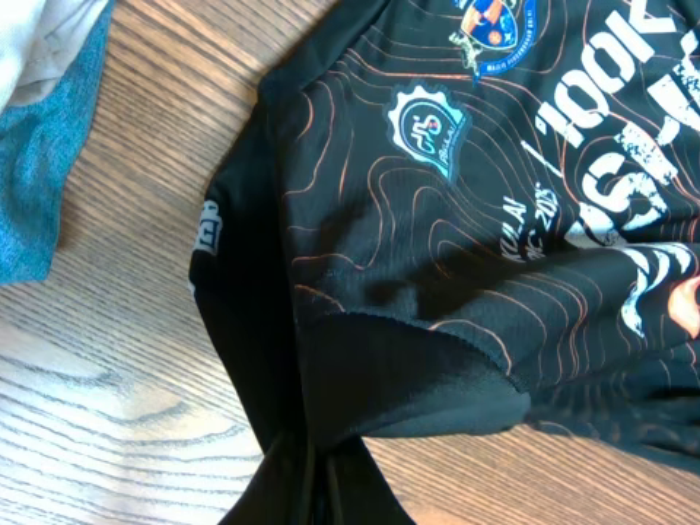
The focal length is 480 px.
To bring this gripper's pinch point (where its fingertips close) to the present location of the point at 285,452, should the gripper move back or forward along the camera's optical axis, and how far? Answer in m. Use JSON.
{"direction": "back", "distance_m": 0.023}

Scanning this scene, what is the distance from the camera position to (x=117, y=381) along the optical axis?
0.22 metres

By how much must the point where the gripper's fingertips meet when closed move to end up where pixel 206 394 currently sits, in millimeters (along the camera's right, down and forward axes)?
(-66, 33, 140)

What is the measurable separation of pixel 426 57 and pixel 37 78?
0.541ft

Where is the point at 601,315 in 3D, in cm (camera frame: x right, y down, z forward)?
(14.4, 3.1, 27.9)

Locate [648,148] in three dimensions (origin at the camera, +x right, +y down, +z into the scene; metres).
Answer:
(0.166, -0.064, 0.273)

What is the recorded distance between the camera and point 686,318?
0.30 meters

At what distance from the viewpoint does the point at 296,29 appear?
0.697 ft

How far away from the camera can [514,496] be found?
0.30 m

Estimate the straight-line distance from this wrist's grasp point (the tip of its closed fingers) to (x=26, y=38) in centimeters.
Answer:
12.7

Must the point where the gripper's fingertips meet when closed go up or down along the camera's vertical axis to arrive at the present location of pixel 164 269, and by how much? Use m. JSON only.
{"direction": "up", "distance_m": 0.031}

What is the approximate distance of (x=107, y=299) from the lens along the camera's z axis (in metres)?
0.21

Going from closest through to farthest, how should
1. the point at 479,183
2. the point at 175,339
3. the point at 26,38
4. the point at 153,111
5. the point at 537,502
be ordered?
1. the point at 26,38
2. the point at 153,111
3. the point at 175,339
4. the point at 479,183
5. the point at 537,502

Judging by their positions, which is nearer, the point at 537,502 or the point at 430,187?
the point at 430,187

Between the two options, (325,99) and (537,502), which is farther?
(537,502)

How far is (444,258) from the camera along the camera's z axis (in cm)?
24.8

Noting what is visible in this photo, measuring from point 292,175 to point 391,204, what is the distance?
0.05 m

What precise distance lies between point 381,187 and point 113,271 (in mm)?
132

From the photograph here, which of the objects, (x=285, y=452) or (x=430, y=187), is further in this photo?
(x=430, y=187)

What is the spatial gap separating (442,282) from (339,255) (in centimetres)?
5.7

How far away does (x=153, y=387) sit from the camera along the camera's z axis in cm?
22.7

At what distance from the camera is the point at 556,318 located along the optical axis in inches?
10.32

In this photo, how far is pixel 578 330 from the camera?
0.28m

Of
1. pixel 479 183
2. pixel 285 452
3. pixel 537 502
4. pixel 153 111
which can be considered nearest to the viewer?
pixel 285 452

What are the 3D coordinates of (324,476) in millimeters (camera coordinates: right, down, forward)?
(-4, 33, 73)

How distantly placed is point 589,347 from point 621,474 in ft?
0.36

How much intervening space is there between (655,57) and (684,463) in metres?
0.26
